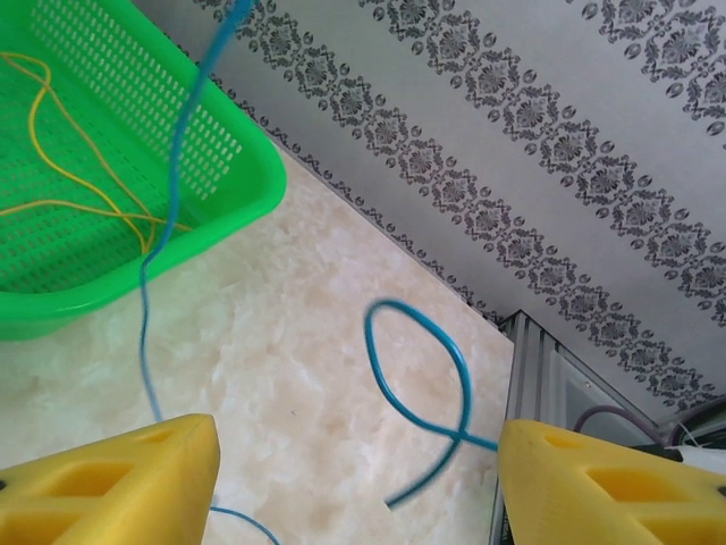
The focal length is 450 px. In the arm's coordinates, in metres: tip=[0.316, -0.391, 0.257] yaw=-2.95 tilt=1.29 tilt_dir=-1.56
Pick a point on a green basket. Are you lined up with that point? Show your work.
Green basket: pixel (244, 153)
Spot straight below the gripper: below the image
Gap right in the image ≈ -0.027 m
Gap up in the image ≈ 0.301 m
Image right, in the arm's axes = (cos(yaw), sin(yaw)) = (cos(-2.95), sin(-2.95)) = (-0.982, -0.190)
Image up, in the arm's axes = (-sin(yaw), cos(yaw)) = (0.190, -0.982)
Move = gap right × image right + gap up × image up = -0.027 × (-0.982, -0.190) + 0.301 × (0.190, -0.982) = (0.084, -0.290) m
New position = tip + move = (0.316, -0.391) + (0.084, -0.290) = (0.400, -0.681) m
Distance to move = √(0.084² + (-0.290)²) = 0.302 m
Lined up (within 0.02 m)? 0.302 ≥ 0.02, so no
